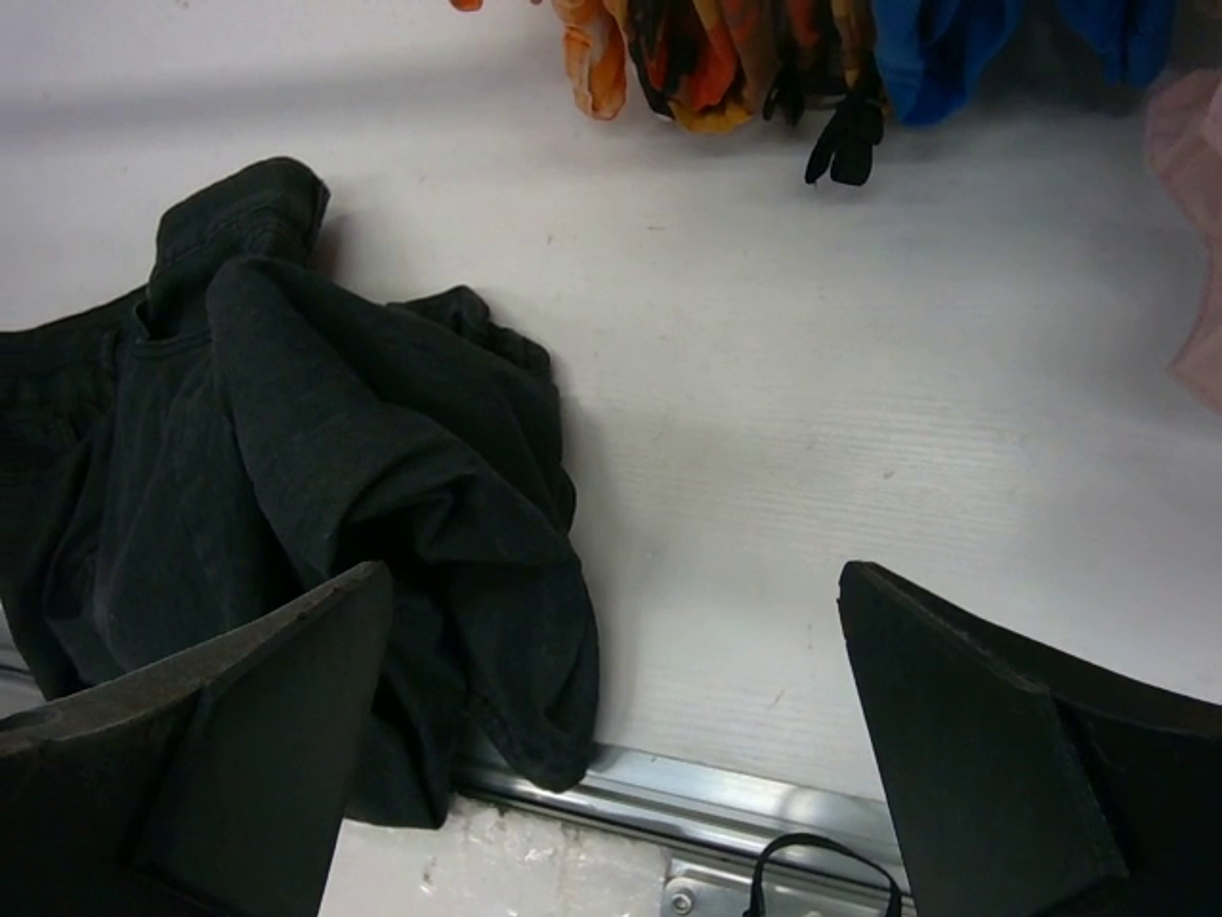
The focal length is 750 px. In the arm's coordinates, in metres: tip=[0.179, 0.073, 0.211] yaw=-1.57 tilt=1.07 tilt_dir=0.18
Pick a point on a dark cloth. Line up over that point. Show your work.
Dark cloth: pixel (243, 430)
Spot straight below the gripper: (758, 599)
Offset right in the image ≈ -0.173 m
Offset up in the image ≈ 0.063 m
Image right, in the arm's axes = (cos(yaw), sin(yaw)) = (cos(-1.57), sin(-1.57)) = (0.001, -1.000)
Image up, in the arm's axes = (-sin(yaw), cos(yaw)) = (1.000, 0.001)
Move = offset right × image right + offset up × image up = -0.173 × (0.001, -1.000) + 0.063 × (1.000, 0.001) = (0.063, 0.173) m
Target = tip + move = (0.179, 0.073) + (0.063, 0.173) = (0.242, 0.246) m
Length of the move = √(0.063² + 0.173²) = 0.184 m
Lined up before the move (within 0.02 m)? 0.184 ≥ 0.02, so no
